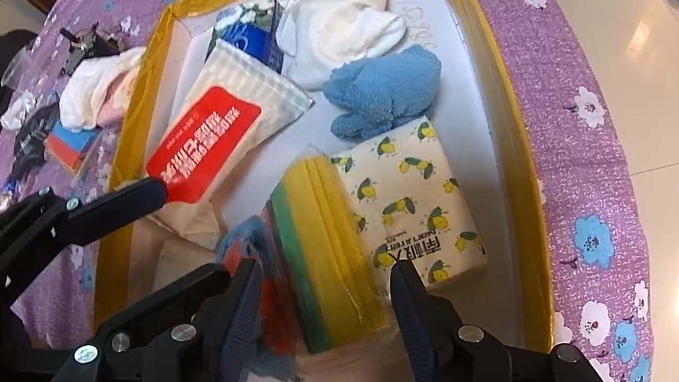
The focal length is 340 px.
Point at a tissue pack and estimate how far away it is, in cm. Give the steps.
Location: (413, 194)
Edge pixels: (358, 233), (461, 190)
Span in the image = √((461 − 358)² + (233 − 190)²) = 112 px
Actual span ≈ 4.7 cm
Depth = focal length × actual span ÷ span in the image = 340 × 4.7 ÷ 112 = 14.3 cm
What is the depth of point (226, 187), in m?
0.21
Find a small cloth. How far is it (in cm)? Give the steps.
Location: (385, 97)
Edge pixels: (372, 57), (395, 128)
Span in the image = √((395 − 372)² + (128 − 57)²) = 75 px
Actual span ≈ 3.5 cm
Depth = focal length × actual span ÷ span in the image = 340 × 3.5 ÷ 75 = 15.9 cm
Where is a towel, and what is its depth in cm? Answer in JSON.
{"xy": [352, 16], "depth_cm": 18.3}
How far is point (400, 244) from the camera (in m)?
0.14
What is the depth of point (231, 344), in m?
0.08
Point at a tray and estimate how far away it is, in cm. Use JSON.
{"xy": [509, 109], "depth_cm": 12.4}
